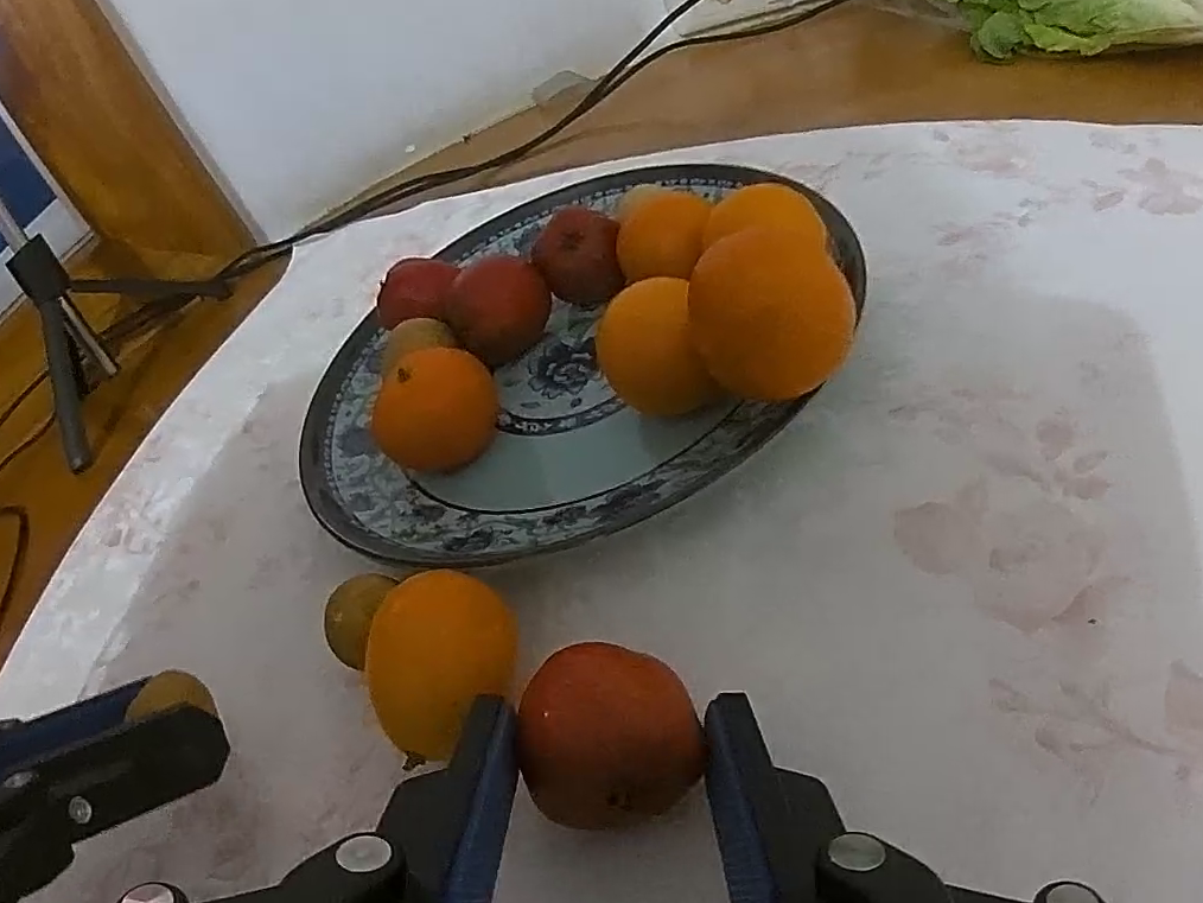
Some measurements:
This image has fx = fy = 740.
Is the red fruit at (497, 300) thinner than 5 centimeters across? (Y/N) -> Y.
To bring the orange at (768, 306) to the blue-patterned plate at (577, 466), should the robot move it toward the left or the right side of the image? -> Left.
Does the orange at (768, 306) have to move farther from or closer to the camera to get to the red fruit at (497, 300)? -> Farther.
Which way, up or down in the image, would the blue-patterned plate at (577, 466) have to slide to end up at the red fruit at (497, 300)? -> Up.
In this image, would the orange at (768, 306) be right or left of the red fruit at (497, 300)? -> Right.
